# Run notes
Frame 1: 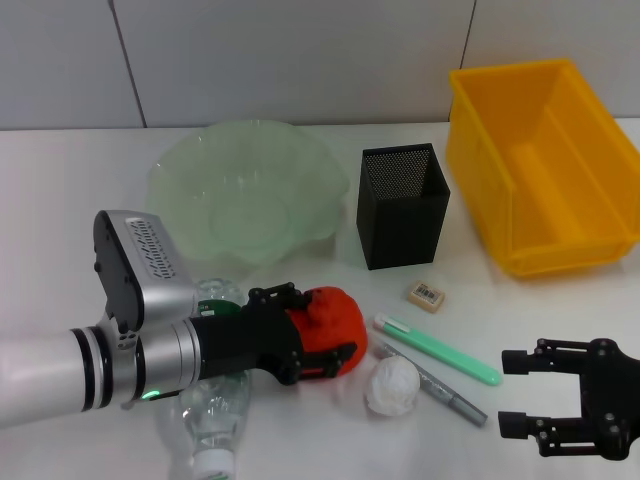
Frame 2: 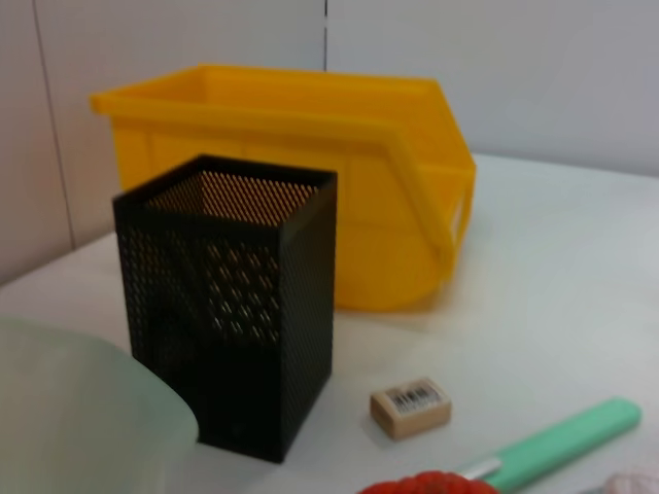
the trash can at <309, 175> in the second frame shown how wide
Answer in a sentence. A grasp on the trash can at <309, 175> in the second frame shown requires a jaw opening of about 3.8 inches.
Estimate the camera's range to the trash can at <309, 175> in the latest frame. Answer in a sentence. The z-distance from the camera to the trash can at <309, 175> in the latest frame is 11.3 inches.
